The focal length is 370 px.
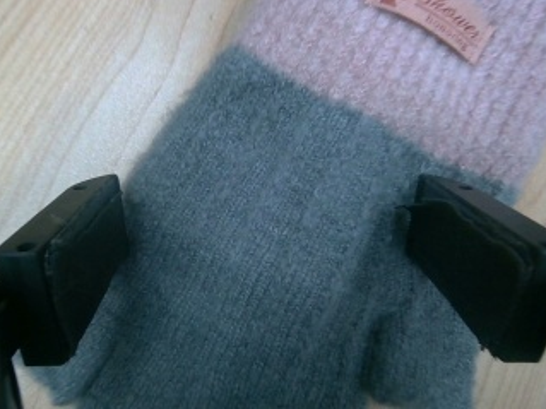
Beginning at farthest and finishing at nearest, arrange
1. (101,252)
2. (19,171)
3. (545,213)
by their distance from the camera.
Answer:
1. (545,213)
2. (19,171)
3. (101,252)

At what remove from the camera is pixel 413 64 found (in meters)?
0.09

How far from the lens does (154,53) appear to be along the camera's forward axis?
119 mm

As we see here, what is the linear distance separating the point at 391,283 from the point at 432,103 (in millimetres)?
44

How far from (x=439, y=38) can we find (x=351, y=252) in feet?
0.18

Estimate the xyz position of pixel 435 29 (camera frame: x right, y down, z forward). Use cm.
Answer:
(3.8, -4.1, 8.9)

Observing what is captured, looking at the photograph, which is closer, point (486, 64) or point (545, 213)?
point (486, 64)

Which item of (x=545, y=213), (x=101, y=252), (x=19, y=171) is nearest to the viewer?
(x=101, y=252)

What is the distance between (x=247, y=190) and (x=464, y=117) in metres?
0.06

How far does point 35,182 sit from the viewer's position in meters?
0.11

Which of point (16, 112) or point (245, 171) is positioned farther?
point (16, 112)

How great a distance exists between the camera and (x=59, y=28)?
0.382 ft

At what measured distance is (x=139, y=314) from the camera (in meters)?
0.09

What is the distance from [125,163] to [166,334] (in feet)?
0.18

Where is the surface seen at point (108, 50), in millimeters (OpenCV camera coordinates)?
(-54, -51, 117)

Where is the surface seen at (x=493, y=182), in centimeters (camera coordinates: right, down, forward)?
(5.1, -0.5, 9.1)

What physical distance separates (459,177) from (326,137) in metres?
0.03

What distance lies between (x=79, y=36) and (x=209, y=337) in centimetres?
10.4

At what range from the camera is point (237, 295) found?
86mm

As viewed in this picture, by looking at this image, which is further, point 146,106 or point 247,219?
point 146,106

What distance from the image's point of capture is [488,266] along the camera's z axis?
6.9cm

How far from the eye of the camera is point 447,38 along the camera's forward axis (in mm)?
90

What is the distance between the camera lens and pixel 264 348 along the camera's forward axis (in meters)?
0.09
